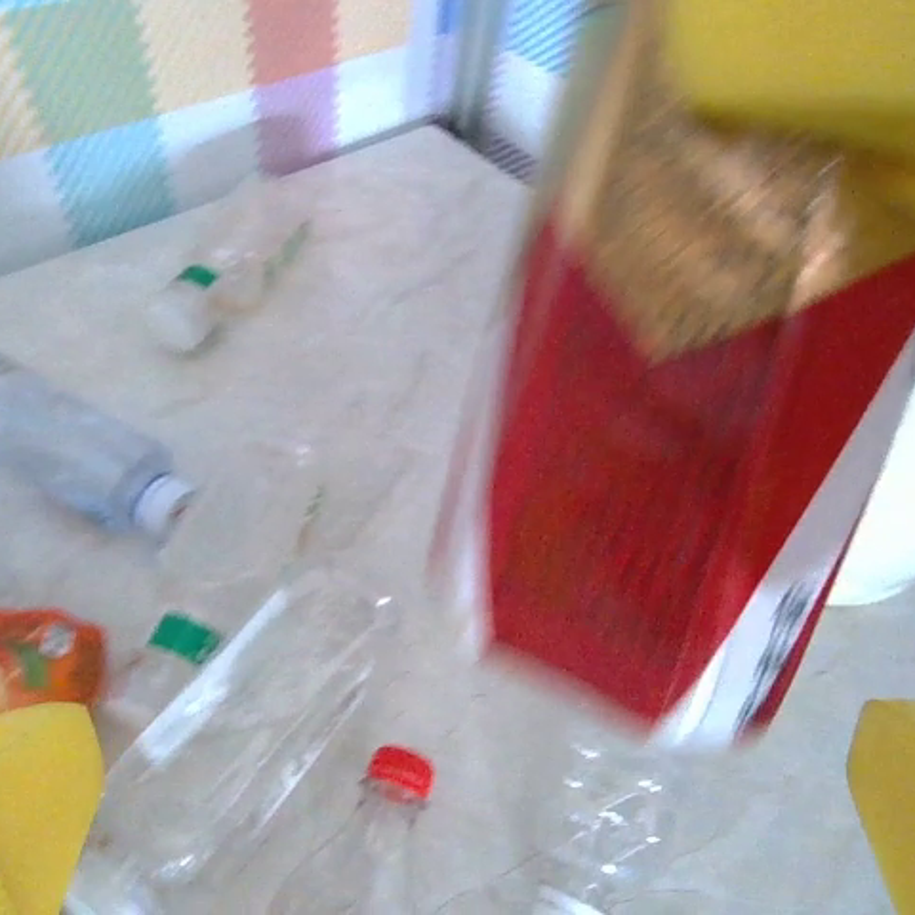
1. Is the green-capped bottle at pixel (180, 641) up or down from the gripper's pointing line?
down
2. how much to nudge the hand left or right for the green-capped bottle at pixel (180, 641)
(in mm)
135 to the left
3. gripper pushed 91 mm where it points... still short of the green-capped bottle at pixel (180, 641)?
Yep
